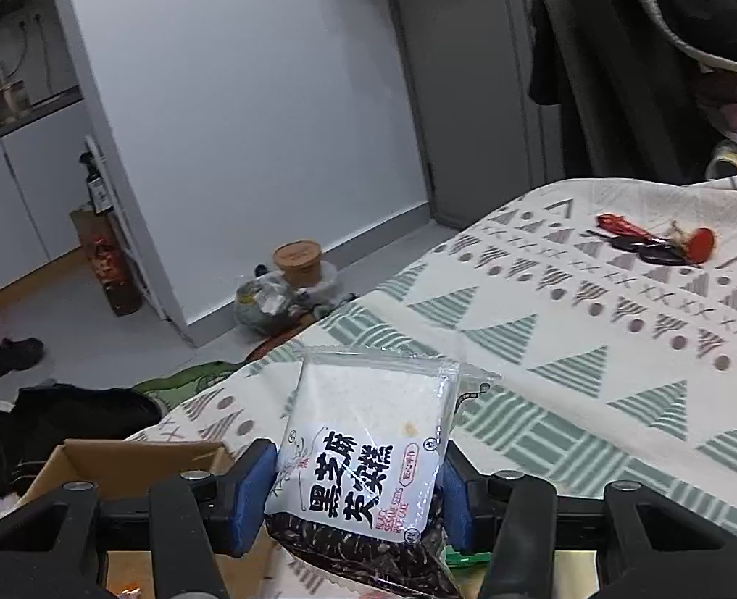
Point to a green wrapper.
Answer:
(463,561)

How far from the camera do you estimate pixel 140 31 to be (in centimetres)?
111.7

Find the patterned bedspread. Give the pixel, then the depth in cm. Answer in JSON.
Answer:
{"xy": [664, 385], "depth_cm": 37.9}

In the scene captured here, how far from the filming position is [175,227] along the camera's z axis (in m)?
1.345

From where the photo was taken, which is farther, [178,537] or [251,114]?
[251,114]

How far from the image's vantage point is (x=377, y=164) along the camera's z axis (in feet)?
5.452

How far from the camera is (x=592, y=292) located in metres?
0.511

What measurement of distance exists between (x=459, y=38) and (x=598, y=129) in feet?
2.625

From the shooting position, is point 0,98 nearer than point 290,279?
No

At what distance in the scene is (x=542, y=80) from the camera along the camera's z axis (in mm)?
909

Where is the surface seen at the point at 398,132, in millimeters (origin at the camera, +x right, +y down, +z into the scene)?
(98, -533, 1673)

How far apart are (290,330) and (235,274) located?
0.779ft

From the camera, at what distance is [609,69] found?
67.1 cm

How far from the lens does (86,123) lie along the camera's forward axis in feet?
6.961

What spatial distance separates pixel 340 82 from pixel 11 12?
1983 mm

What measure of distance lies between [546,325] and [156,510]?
0.454 metres

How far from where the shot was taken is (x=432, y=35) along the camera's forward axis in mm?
1455

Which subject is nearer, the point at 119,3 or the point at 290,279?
the point at 119,3

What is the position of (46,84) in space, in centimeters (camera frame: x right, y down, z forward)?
(-165.9, -113.7, 229.1)
